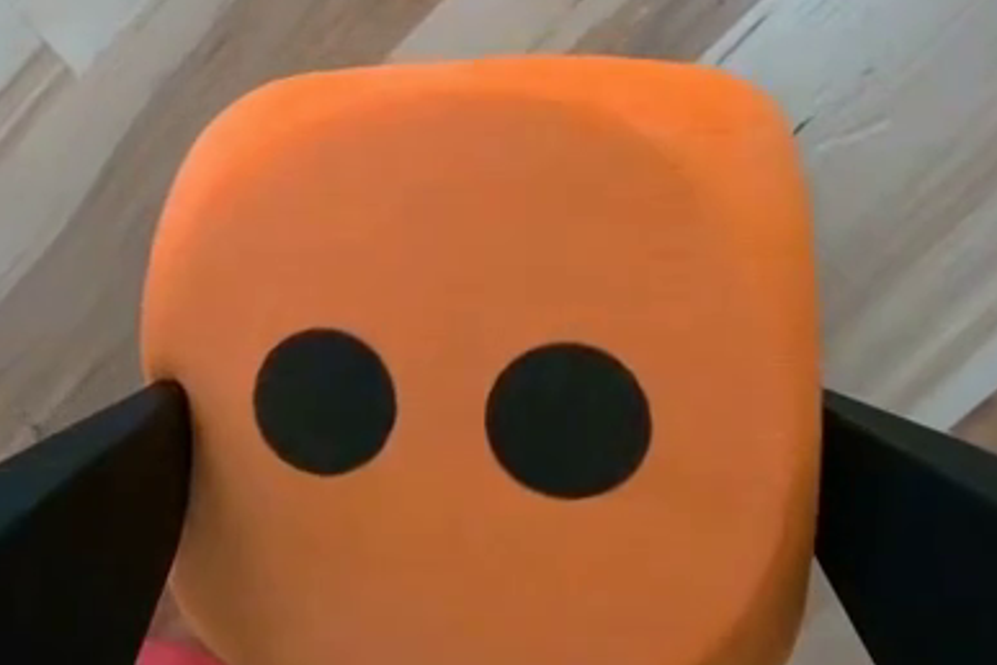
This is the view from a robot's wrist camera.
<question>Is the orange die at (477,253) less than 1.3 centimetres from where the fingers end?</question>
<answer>No</answer>
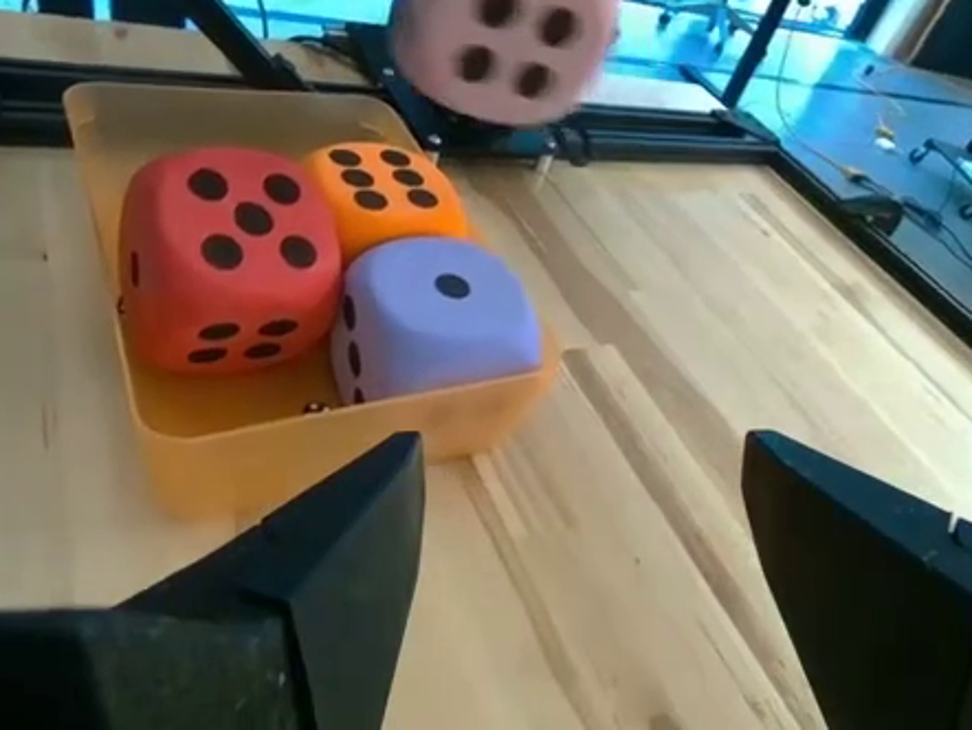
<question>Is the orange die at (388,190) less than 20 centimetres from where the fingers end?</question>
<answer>No</answer>
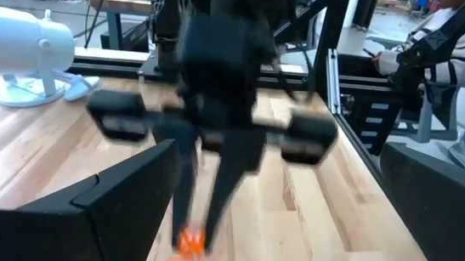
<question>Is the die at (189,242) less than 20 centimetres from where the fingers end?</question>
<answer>Yes</answer>
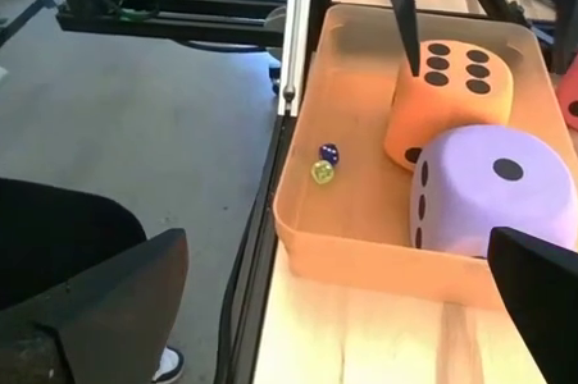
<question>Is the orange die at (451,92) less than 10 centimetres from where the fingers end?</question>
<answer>No</answer>
